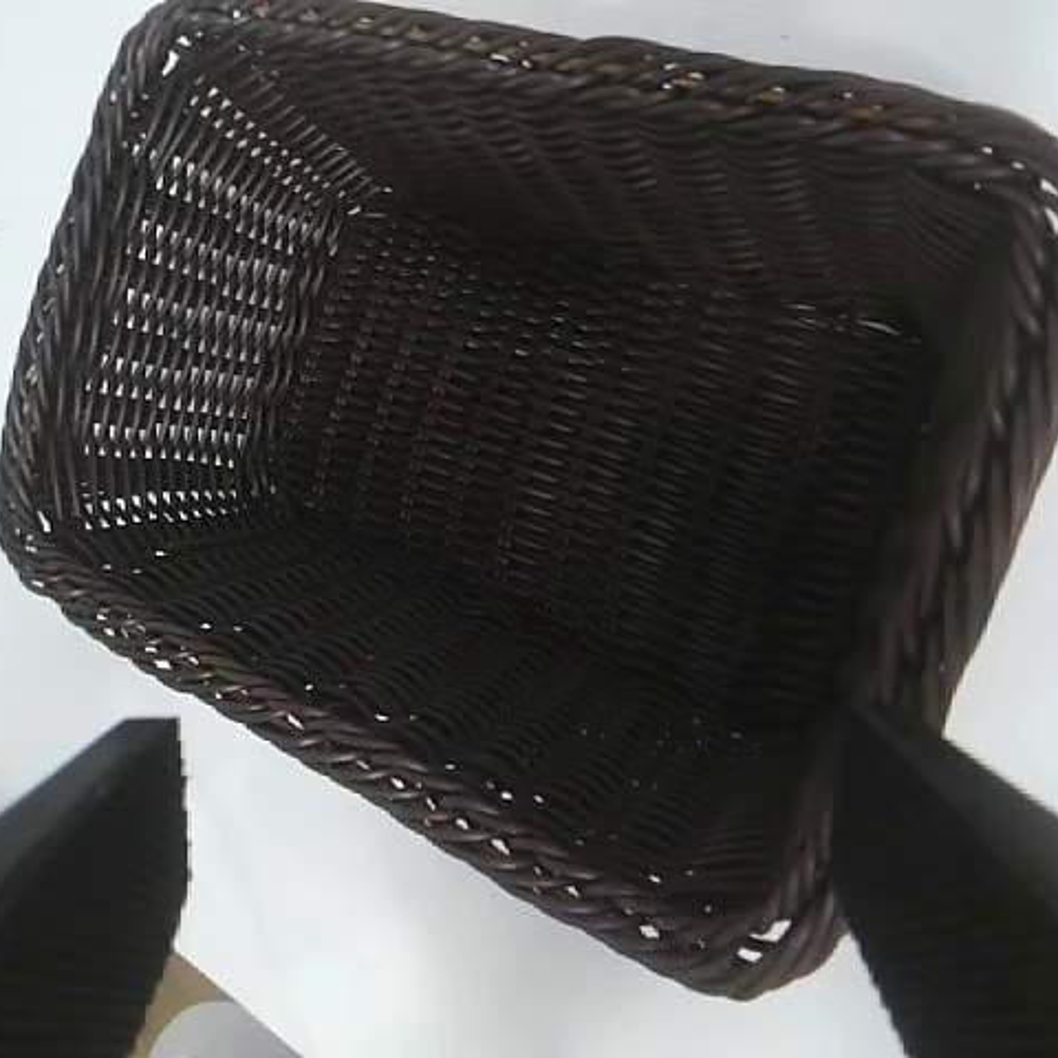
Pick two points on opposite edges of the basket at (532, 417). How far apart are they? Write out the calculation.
Actual size ≈ 19.0 cm
Opposite edges: (373, 800), (663, 49)
Size in pixels = sqrt((663 - 373)^2 + (800 - 49)^2) = 805 px
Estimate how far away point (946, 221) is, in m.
0.247
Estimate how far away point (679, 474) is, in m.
0.348
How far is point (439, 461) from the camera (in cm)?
38.6
